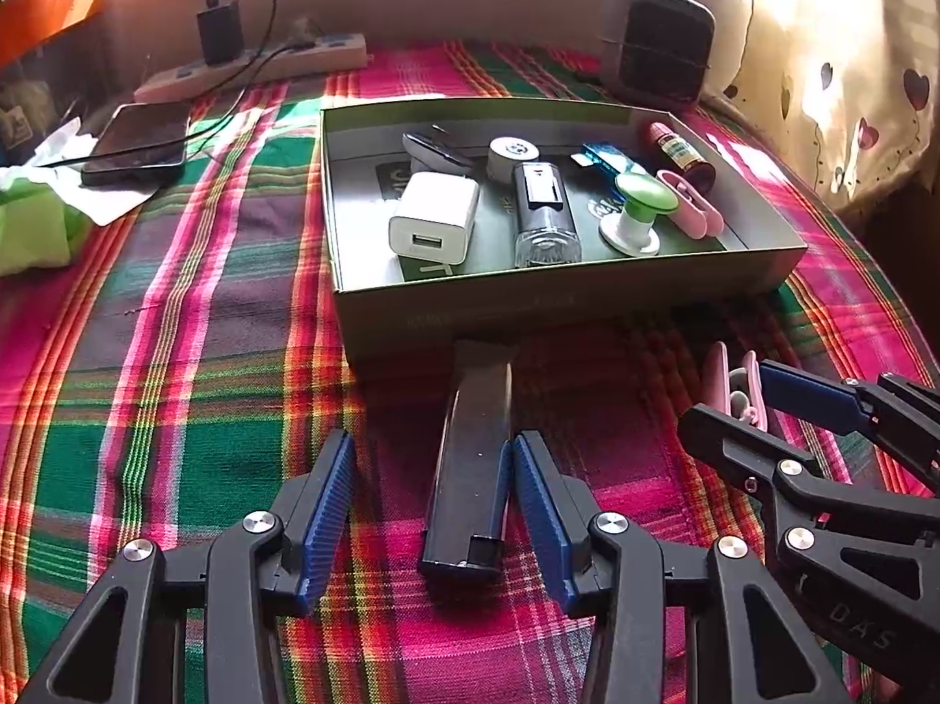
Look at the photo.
Q: If the arm drove the camera straight at either of the white charger or the power strip at the same speed, which would leave more time to stop before impact?
A: The power strip
Q: If we keep only the pixel columns to the right of the white charger's center, is the green-topped knob's center kept?
A: Yes
Q: Viewing this photo on a small screen that starts at the top and scrolls down, which of the green-topped knob or the power strip comes into view first?
A: The power strip
Q: To make the white charger bump the green-topped knob by a sideways shove, should the shove go leftward or rightward, as the camera sees it?
A: Rightward
Q: If one sentence says the phone is not left of centre and another says the phone is not right of centre, which sentence is wrong, the second or the first?
A: The first
